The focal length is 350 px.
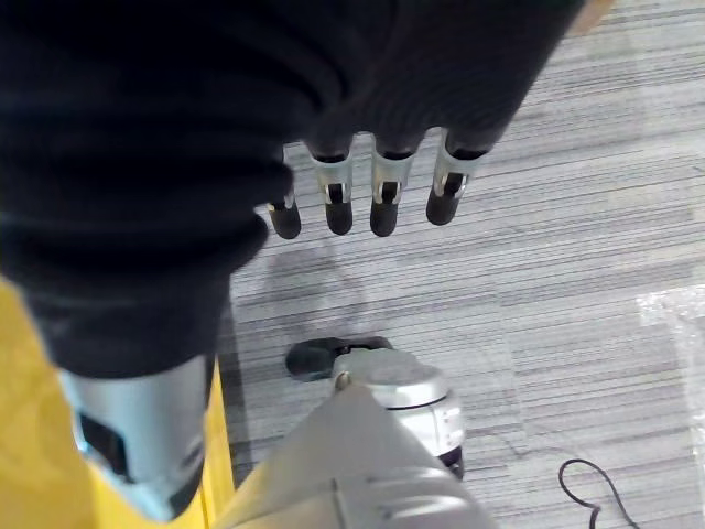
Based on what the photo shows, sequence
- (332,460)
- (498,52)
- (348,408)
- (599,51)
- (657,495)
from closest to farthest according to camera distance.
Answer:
(498,52)
(332,460)
(348,408)
(657,495)
(599,51)

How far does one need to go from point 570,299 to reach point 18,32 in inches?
28.60

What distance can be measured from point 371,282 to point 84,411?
55.5 centimetres

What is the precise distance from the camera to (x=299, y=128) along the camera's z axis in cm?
6.6

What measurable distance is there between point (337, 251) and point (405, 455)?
0.483m

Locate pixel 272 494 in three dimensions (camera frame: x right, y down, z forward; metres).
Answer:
(-0.027, 0.090, 0.146)

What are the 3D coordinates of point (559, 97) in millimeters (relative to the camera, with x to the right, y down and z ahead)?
(409, -336, 638)

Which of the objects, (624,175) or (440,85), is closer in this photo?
(440,85)

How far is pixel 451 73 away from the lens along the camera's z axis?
0.229ft

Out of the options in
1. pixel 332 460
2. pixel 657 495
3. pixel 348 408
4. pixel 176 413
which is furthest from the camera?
pixel 657 495

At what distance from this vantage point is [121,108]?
41mm

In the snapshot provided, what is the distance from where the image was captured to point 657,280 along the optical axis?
1.978 feet

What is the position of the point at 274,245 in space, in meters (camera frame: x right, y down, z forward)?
(-0.110, -0.064, 0.623)

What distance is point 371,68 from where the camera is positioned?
65 millimetres

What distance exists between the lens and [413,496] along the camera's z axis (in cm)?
12.6

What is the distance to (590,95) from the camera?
0.635 metres

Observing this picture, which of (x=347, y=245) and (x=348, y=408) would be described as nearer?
(x=348, y=408)

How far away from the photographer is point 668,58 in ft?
2.066

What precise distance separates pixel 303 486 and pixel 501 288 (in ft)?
1.866

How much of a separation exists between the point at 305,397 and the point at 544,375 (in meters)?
0.413

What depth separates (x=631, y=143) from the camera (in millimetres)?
624

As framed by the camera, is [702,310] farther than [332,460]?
Yes

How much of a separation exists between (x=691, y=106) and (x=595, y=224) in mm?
289
